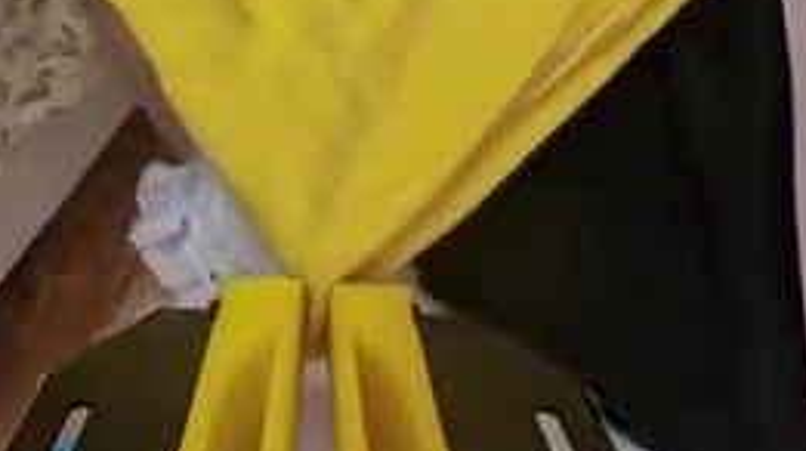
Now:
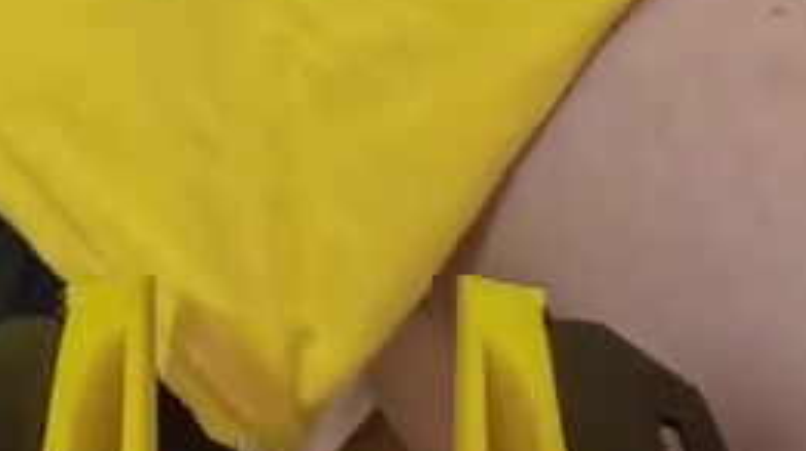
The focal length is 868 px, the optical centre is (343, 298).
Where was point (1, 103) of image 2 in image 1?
out of view
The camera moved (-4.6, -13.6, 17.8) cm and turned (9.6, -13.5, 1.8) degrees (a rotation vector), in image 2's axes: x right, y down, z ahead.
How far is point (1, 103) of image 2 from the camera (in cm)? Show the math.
In image 1: out of view, so can't triangulate
Estimated depth ≈ 24.5 cm
